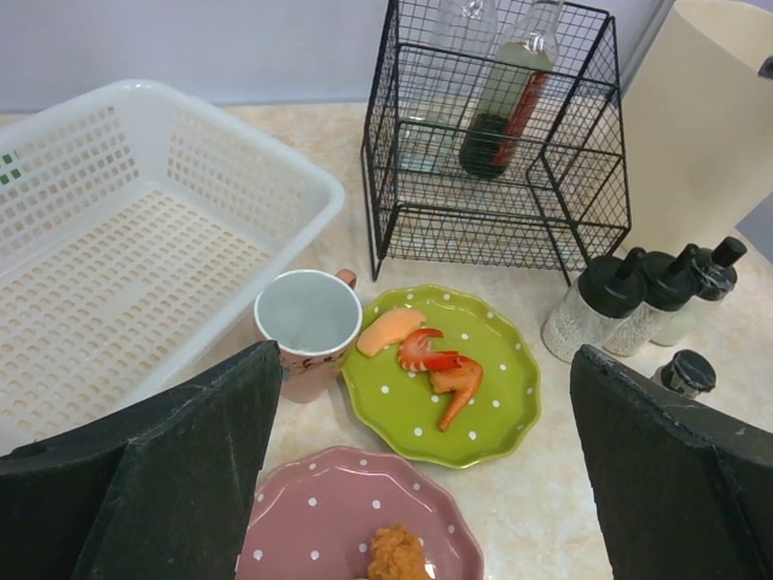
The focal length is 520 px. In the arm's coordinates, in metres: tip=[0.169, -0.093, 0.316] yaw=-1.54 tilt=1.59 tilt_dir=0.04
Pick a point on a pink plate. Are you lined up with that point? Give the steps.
Pink plate: at (349, 492)
Going straight down, the gripper lands: below the picture
Gap right in the picture ≈ 0.012 m
Gap up in the picture ≈ 0.068 m
Picture right, in the arm's axes = (cos(yaw), sin(yaw)) = (cos(-1.54), sin(-1.54)) = (0.031, -1.000)
Picture up, in the arm's axes = (-sin(yaw), cos(yaw)) = (1.000, 0.031)
Move = gap right · picture right + gap up · picture up = 0.012 · (0.031, -1.000) + 0.068 · (1.000, 0.031) = (0.068, -0.010) m
Goal = tip + move = (0.169, -0.093) + (0.068, -0.010) = (0.237, -0.103) m
Distance to move = √(0.068² + (-0.010)²) = 0.069 m
Lined up (within 0.02 m)? 0.069 ≥ 0.02, so no
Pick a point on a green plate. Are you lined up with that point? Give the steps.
Green plate: at (395, 404)
Going straight down, the gripper lands: below the picture
Gap right in the picture ≈ 0.046 m
Gap up in the picture ≈ 0.151 m
Picture right, in the arm's axes = (cos(yaw), sin(yaw)) = (cos(-1.54), sin(-1.54)) = (0.031, -1.000)
Picture up, in the arm's axes = (-sin(yaw), cos(yaw)) = (1.000, 0.031)
Move = gap right · picture right + gap up · picture up = 0.046 · (0.031, -1.000) + 0.151 · (1.000, 0.031) = (0.152, -0.041) m
Goal = tip + move = (0.169, -0.093) + (0.152, -0.041) = (0.321, -0.134) m
Distance to move = √(0.152² + (-0.041)²) = 0.157 m
Lined up (within 0.02 m)? 0.157 ≥ 0.02, so no
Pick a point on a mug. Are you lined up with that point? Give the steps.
Mug: at (307, 308)
Going straight down, the gripper lands: below the picture
Gap right in the picture ≈ -0.044 m
Gap up in the picture ≈ 0.196 m
Picture right, in the arm's axes = (cos(yaw), sin(yaw)) = (cos(-1.54), sin(-1.54)) = (0.031, -1.000)
Picture up, in the arm's axes = (-sin(yaw), cos(yaw)) = (1.000, 0.031)
Move = gap right · picture right + gap up · picture up = -0.044 · (0.031, -1.000) + 0.196 · (1.000, 0.031) = (0.195, 0.050) m
Goal = tip + move = (0.169, -0.093) + (0.195, 0.050) = (0.364, -0.043) m
Distance to move = √(0.195² + 0.050²) = 0.201 m
Lined up (within 0.02 m)? 0.201 ≥ 0.02, so no
